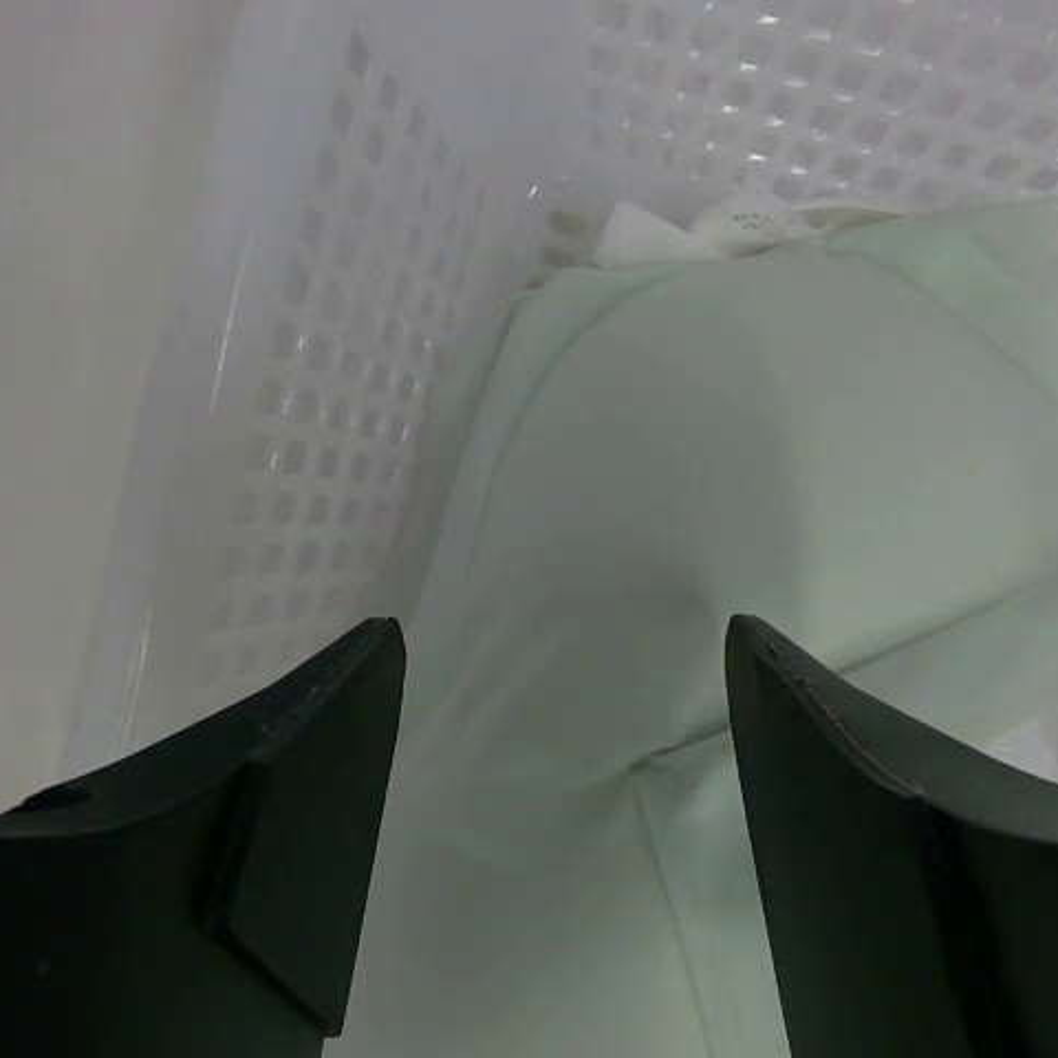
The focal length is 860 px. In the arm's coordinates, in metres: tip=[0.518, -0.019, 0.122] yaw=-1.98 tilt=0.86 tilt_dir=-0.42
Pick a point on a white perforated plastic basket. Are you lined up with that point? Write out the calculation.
White perforated plastic basket: pixel (415, 159)
Where the gripper would land, going straight down: (562, 624)
Error right in the image: about -0.030 m
Error up in the image: about 0.097 m
Image right, in the arm's axes = (cos(yaw), sin(yaw)) = (cos(-1.98), sin(-1.98)) = (-0.398, -0.917)
Image up, in the arm's axes = (-sin(yaw), cos(yaw)) = (0.917, -0.398)
Move = error right * image right + error up * image up = -0.030 * (-0.398, -0.917) + 0.097 * (0.917, -0.398) = (0.101, -0.011) m
Goal = tip + move = (0.518, -0.019) + (0.101, -0.011) = (0.619, -0.030) m
Length of the move = sqrt(0.101^2 + (-0.011)^2) = 0.102 m
Lined up (within 0.02 m)? 0.102 >= 0.02, so no
